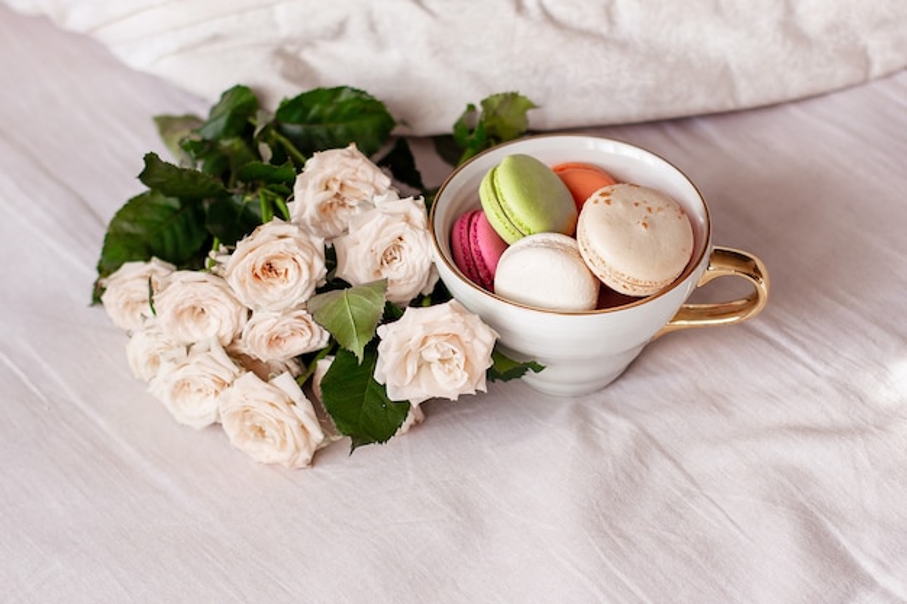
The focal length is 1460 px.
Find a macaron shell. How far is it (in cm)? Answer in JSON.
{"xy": [635, 238], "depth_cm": 56.3}
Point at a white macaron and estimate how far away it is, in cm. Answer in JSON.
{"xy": [546, 274], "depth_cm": 56.3}
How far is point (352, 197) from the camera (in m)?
0.626
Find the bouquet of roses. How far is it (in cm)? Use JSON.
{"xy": [294, 273], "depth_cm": 58.3}
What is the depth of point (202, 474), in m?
0.600
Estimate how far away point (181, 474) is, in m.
0.600
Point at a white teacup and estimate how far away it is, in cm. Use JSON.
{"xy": [603, 329], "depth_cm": 56.4}
